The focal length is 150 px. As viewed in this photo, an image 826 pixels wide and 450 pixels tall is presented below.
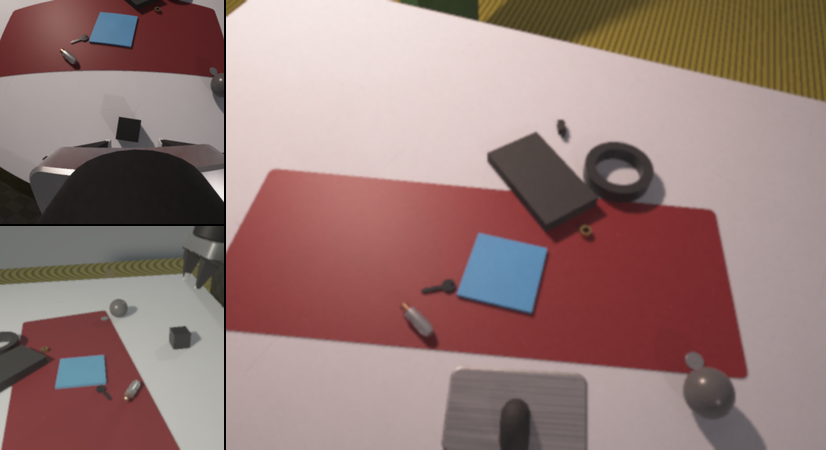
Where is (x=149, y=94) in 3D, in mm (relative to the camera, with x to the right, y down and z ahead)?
(79, -38, 313)

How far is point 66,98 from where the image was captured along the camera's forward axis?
1.067 ft

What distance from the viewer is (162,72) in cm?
31.9

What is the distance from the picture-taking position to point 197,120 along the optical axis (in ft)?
0.973

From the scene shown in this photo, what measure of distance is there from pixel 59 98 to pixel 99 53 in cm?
13.4

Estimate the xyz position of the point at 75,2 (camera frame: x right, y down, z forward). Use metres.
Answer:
(-0.122, -0.323, 0.370)

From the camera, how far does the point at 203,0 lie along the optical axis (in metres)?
0.350

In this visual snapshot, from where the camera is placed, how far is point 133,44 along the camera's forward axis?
333mm

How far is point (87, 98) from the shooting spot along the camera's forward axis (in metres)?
0.322

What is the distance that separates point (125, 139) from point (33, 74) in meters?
0.275

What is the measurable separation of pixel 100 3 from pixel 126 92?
283 millimetres

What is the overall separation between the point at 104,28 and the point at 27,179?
0.407 meters

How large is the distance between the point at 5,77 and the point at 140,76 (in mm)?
364

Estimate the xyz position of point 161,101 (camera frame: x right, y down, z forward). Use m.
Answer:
(0.104, -0.022, 0.309)

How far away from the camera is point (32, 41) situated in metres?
0.358

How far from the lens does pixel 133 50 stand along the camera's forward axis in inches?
13.00

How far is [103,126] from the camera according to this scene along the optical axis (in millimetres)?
310
